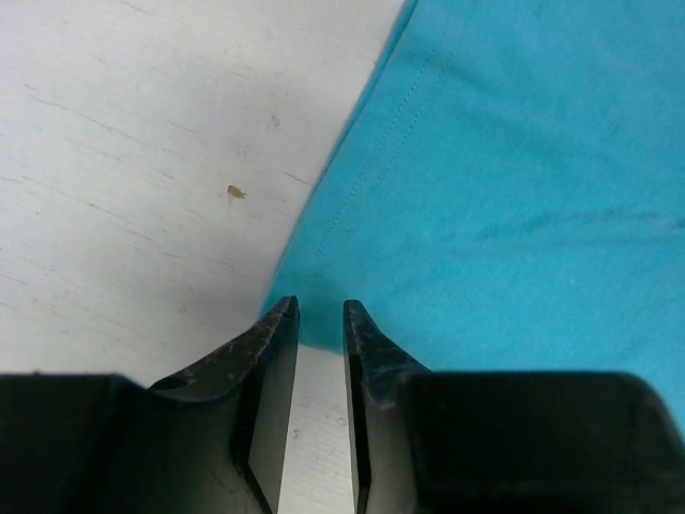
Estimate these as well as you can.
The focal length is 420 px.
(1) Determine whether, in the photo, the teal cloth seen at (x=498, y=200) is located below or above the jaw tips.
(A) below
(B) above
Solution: (B)
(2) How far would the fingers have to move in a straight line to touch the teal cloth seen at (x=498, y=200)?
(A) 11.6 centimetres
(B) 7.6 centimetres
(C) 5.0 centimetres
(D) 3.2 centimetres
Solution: (B)
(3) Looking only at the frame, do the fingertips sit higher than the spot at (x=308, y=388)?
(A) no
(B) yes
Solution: (B)
